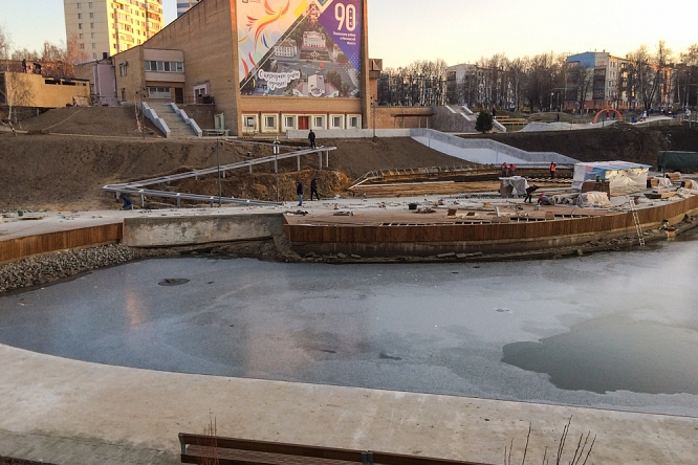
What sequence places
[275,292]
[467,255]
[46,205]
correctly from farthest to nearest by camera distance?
[46,205] → [467,255] → [275,292]

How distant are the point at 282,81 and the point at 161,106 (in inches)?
406

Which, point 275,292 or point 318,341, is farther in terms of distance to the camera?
point 275,292

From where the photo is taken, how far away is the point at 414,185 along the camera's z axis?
36362 mm

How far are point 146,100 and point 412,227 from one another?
37124 mm

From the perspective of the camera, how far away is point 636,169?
34.0 meters

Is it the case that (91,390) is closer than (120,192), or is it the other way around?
(91,390)

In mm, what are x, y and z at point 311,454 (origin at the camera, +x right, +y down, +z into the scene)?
(-386, 2301, 5867)

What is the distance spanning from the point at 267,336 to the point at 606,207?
2066cm

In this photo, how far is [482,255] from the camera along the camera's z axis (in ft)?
73.5

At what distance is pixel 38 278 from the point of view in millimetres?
18527

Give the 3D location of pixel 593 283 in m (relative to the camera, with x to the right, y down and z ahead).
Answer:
(7.95, 1.65, 18.46)

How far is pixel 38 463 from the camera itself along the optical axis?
21.3ft

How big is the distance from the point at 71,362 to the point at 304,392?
4.42 m

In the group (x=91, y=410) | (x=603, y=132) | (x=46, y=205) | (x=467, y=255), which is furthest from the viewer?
(x=603, y=132)

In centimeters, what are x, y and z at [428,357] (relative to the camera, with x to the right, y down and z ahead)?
(167, 264, 1195)

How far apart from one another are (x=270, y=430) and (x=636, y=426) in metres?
4.71

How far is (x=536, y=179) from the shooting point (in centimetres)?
3940

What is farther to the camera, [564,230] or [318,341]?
[564,230]

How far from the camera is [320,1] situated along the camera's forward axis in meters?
49.1

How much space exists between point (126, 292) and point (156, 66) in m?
39.4

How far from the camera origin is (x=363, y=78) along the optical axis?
172 feet

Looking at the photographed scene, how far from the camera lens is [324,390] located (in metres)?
8.57
